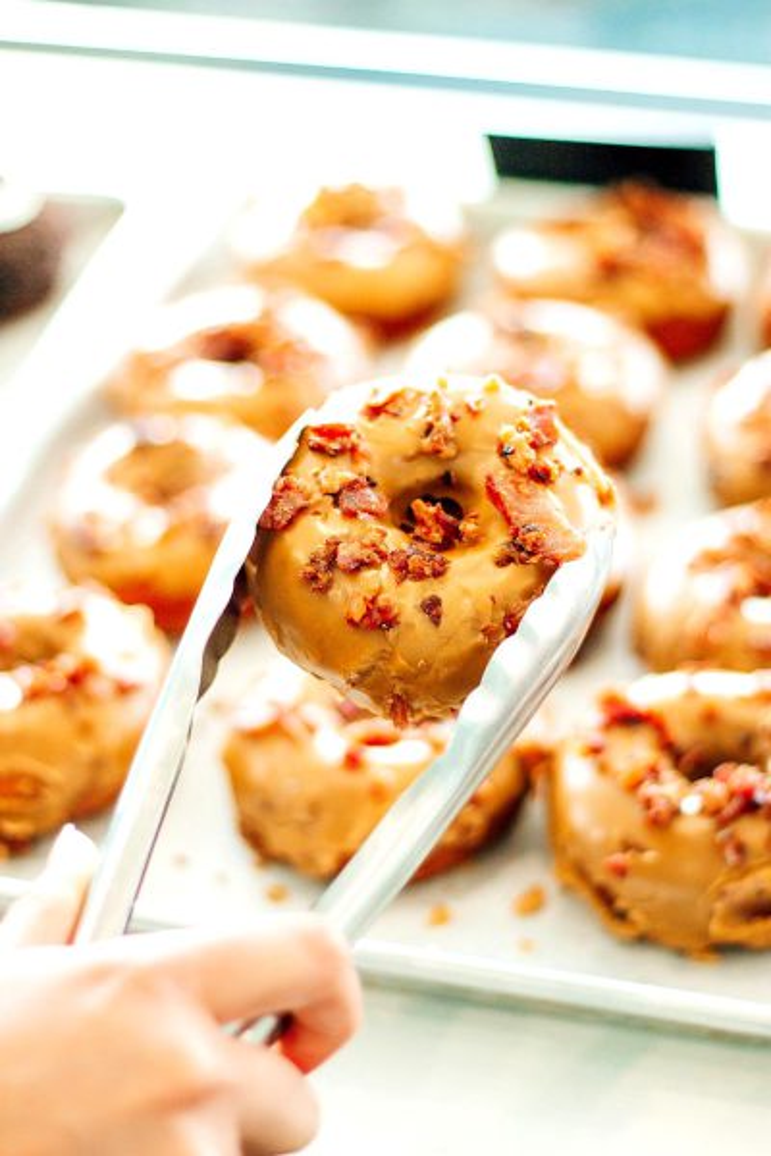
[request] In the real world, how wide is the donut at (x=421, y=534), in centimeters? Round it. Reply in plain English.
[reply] About 9 cm across.
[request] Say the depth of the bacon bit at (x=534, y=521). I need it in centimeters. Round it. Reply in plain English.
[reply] Looks like 56 cm.
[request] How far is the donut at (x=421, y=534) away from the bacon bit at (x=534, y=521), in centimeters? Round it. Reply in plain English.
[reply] approx 3 cm
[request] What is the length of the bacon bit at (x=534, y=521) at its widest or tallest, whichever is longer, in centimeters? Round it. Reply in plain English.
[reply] I'd guess 3 cm.
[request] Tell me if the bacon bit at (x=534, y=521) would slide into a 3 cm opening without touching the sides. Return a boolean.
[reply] True
